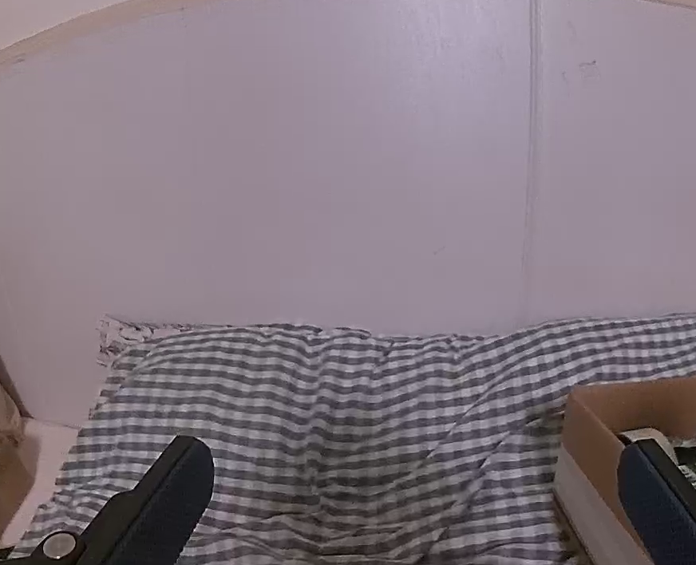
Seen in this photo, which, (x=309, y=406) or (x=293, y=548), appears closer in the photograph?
(x=293, y=548)

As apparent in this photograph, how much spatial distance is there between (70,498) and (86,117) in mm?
441

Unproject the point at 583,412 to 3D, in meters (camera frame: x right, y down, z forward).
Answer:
(0.159, 0.089, 0.299)

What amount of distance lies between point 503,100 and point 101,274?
55.2 cm

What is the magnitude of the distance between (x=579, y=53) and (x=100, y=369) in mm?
769

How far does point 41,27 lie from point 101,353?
0.46 metres

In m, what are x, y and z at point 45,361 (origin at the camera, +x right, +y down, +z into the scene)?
(-0.507, 0.122, 0.696)

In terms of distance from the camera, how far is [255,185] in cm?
55.0

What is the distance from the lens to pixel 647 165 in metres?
0.48

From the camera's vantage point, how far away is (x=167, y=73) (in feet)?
1.67

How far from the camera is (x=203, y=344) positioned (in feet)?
1.77

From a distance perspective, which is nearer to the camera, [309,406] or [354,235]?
[309,406]

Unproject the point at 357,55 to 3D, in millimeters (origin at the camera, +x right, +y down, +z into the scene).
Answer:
(4, -240, 482)

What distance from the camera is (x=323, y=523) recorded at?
1.278 feet

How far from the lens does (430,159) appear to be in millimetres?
516

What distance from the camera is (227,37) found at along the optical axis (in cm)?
48.7

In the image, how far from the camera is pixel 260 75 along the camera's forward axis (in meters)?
0.50

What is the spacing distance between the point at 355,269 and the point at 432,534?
12.38 inches

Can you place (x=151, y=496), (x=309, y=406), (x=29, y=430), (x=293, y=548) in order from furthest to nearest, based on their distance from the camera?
(x=29, y=430) → (x=309, y=406) → (x=293, y=548) → (x=151, y=496)

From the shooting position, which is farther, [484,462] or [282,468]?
[282,468]

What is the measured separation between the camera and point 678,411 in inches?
13.26

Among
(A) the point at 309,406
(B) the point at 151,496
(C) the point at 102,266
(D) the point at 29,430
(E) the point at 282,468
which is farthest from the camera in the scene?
(D) the point at 29,430

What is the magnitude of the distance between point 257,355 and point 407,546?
0.861 ft
